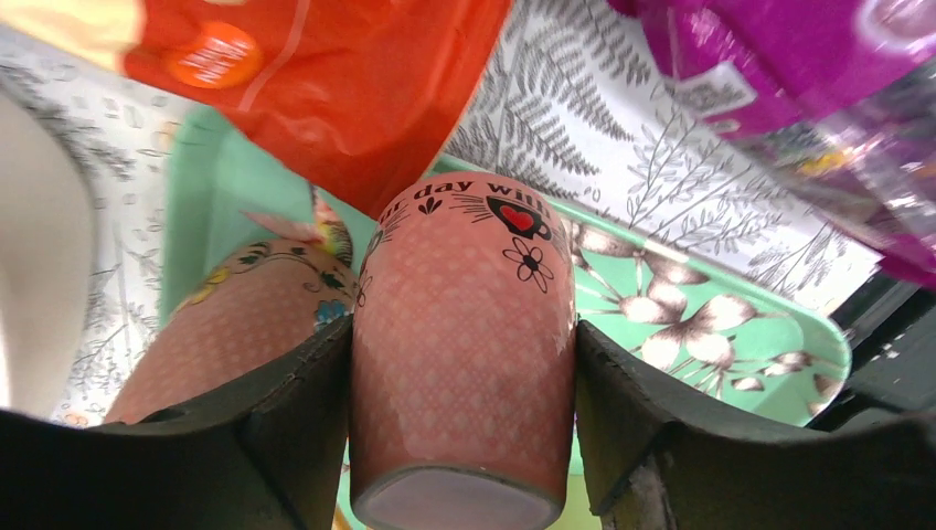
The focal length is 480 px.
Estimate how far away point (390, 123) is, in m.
0.154
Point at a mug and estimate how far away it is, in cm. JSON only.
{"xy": [463, 356], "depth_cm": 10.3}
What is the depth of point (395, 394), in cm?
10.2
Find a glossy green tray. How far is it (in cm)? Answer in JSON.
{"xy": [755, 350], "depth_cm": 22.7}
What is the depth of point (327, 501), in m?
0.111
